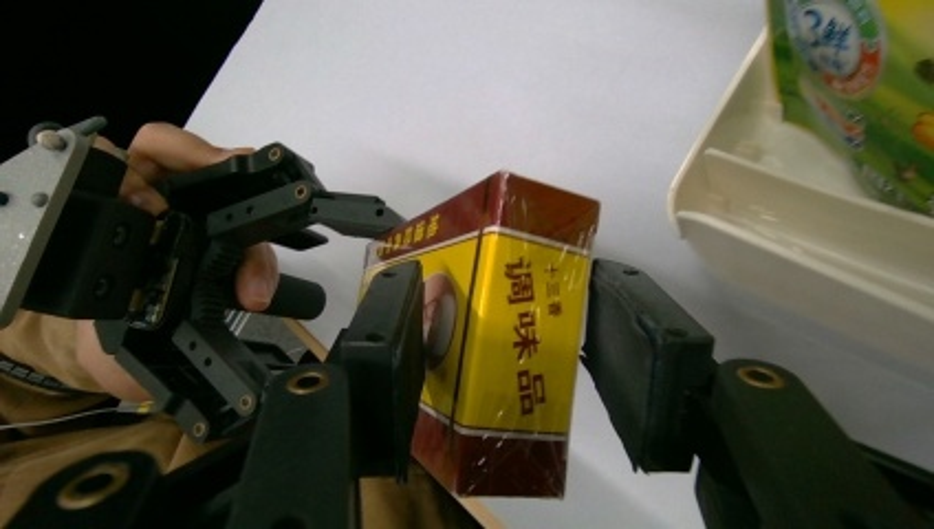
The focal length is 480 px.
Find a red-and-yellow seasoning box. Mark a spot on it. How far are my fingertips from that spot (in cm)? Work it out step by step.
Where the fingertips would meet: pixel (504, 292), depth ≈ 11.2 cm
Red-and-yellow seasoning box: pixel (496, 331), depth ≈ 9.6 cm
Forward = object depth - fingertip depth = 9.6 - 11.2 = -1.6 cm
Right of the fingertips ≈ -0.3 cm
Down from the fingertips ≈ 0.7 cm
Straight-line distance = sqrt(forward^2 + right^2 + down^2) = sqrt((-1.6)^2 + (-0.3)^2 + 0.7^2) = 1.8 cm
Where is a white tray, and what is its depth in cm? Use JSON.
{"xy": [772, 221], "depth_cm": 20.0}
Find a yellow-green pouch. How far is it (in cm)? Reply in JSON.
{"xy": [846, 89], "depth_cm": 15.4}
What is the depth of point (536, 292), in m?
0.099
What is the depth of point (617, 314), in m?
0.083
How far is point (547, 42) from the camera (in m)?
0.320
